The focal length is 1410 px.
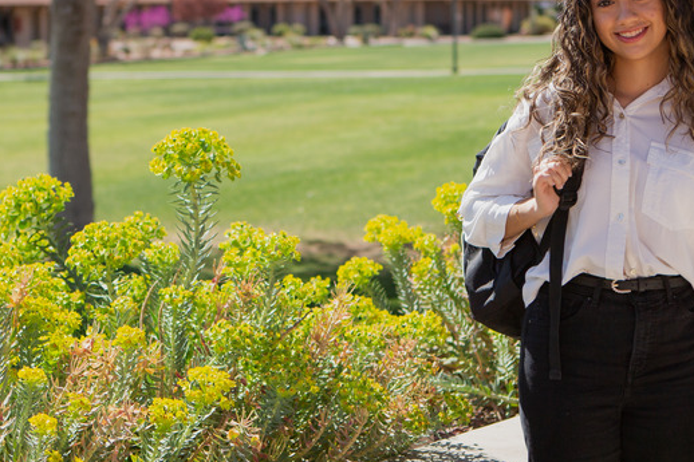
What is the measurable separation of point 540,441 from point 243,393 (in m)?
0.75

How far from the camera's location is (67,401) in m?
3.01

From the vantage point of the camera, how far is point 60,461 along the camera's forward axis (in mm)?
2741

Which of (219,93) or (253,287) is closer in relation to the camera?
(253,287)

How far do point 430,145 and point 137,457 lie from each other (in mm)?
18797

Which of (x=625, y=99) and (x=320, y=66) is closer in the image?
(x=625, y=99)

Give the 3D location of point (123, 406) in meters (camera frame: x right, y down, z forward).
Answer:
(-0.49, 0.38, 3.13)

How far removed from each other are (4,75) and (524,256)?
167ft

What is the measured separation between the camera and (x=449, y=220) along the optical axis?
14.8 feet

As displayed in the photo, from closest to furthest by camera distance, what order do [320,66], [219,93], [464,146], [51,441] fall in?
1. [51,441]
2. [464,146]
3. [219,93]
4. [320,66]

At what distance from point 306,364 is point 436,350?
3.70ft

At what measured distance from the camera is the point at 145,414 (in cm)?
308

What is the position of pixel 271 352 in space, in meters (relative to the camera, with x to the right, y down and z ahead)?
(-0.17, 0.28, 3.26)

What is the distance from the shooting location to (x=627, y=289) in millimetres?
2955

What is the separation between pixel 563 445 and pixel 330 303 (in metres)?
0.97

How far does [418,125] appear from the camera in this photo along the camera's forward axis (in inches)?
1002

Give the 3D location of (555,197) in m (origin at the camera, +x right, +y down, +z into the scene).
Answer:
(0.44, -0.07, 2.96)

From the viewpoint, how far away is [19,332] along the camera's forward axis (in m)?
3.27

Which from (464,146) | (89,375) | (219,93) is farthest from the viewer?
(219,93)

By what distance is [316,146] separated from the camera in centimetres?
2243

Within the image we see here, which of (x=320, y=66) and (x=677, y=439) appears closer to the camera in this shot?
(x=677, y=439)

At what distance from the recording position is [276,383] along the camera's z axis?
10.6 ft

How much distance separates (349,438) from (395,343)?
425 mm
